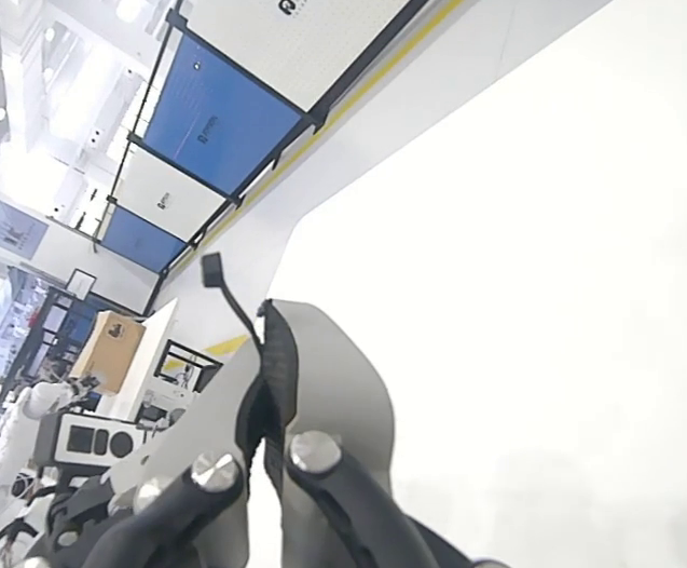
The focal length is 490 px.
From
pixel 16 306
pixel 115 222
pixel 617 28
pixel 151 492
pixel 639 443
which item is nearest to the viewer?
pixel 151 492

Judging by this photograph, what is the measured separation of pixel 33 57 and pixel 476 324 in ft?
19.976

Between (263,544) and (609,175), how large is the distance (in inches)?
15.48

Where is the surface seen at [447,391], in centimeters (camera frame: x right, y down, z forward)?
(6.9, 7.6, 33.1)

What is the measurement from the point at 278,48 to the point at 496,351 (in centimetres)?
273.1

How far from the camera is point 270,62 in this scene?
275.6 cm

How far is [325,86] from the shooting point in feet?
9.290

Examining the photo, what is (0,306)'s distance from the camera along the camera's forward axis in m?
3.823

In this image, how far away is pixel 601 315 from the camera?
0.875 ft

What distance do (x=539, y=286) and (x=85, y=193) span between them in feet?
18.858

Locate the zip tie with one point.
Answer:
(216,280)

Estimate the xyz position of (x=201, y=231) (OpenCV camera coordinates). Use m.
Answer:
(-1.326, -0.444, 4.377)

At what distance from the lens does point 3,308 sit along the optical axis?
12.517ft

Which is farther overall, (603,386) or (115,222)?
(115,222)

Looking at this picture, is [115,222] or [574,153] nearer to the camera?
[574,153]

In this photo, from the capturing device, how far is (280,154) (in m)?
3.400

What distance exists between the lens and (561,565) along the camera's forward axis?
217mm

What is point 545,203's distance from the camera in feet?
1.120
